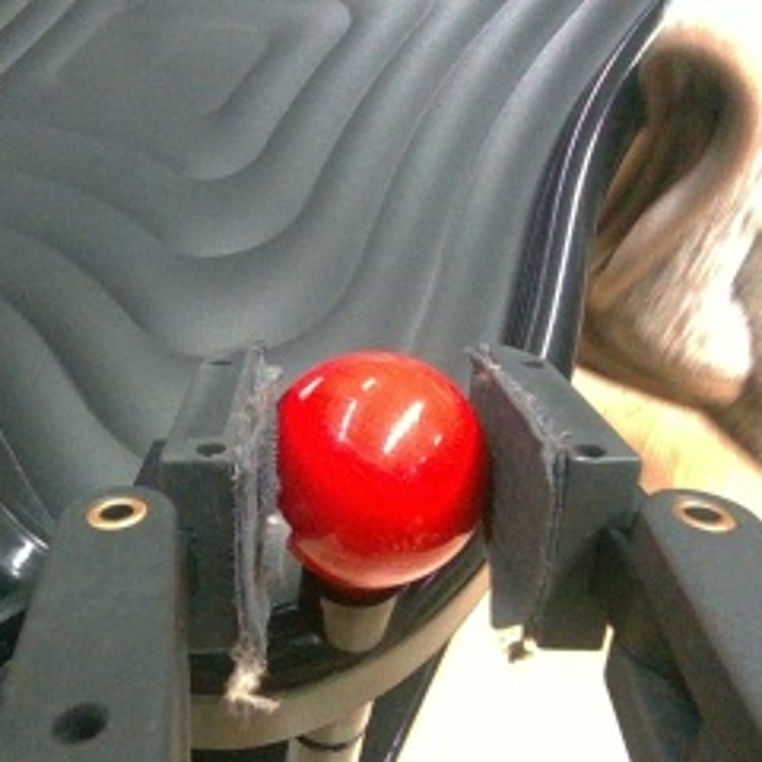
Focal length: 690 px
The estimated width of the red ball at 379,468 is 28mm.
